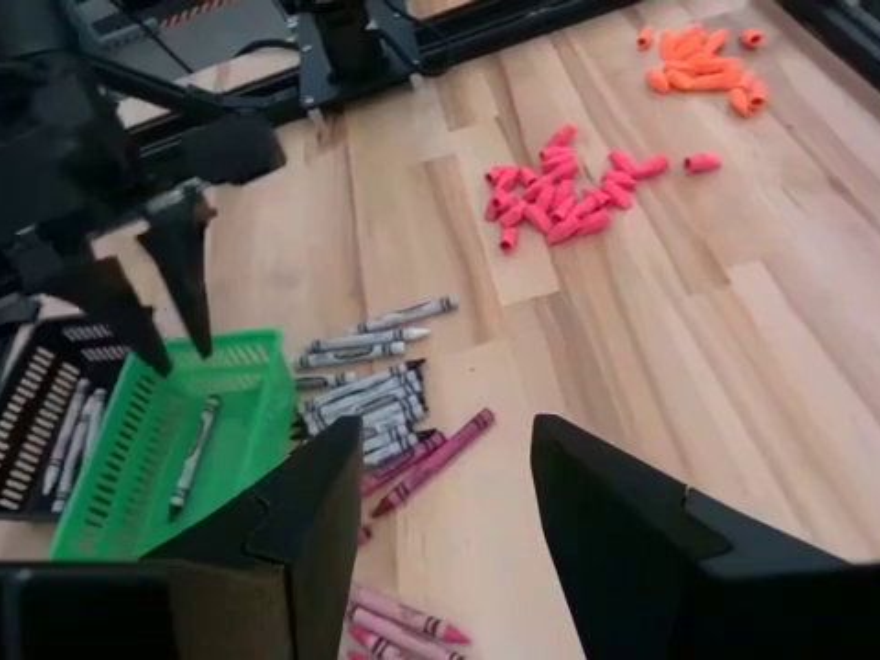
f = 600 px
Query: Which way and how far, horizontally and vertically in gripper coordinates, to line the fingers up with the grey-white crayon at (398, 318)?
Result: Left by 0.9 centimeters, then down by 8.1 centimeters.
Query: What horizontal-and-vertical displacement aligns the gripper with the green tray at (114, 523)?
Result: Left by 18.4 centimeters, then down by 18.1 centimeters.
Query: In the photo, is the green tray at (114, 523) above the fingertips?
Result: No.
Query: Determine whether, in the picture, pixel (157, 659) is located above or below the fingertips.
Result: Below.
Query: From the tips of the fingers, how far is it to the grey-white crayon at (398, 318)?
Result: 31.1 centimeters.
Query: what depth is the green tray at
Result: 36.4 centimeters.
